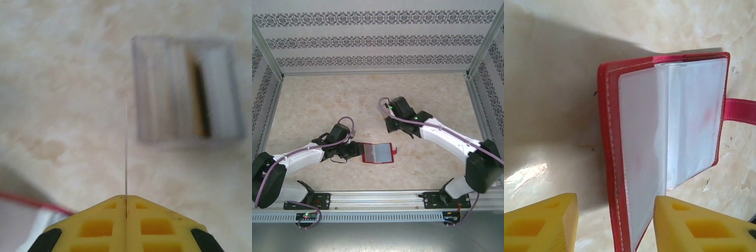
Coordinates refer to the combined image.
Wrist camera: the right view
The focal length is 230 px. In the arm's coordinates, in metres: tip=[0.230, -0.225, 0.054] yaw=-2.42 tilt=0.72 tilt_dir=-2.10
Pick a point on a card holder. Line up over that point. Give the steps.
Card holder: pixel (665, 149)
Going straight down, the gripper lands at: (614, 204)
Error right in the picture ~ 0.059 m
Error up in the picture ~ 0.004 m
Picture right, in the arm's axes = (cos(yaw), sin(yaw)) = (cos(-2.42), sin(-2.42)) = (-0.751, -0.661)
Picture up, in the arm's axes = (-sin(yaw), cos(yaw)) = (0.661, -0.751)
Move = error right * picture right + error up * picture up = 0.059 * (-0.751, -0.661) + 0.004 * (0.661, -0.751) = (-0.042, -0.042) m
Target = tip + move = (0.230, -0.225) + (-0.042, -0.042) = (0.188, -0.267) m
Distance to move = sqrt((-0.042)**2 + (-0.042)**2) = 0.059 m
Lined up before moving (within 0.02 m)? 0.059 >= 0.02, so no
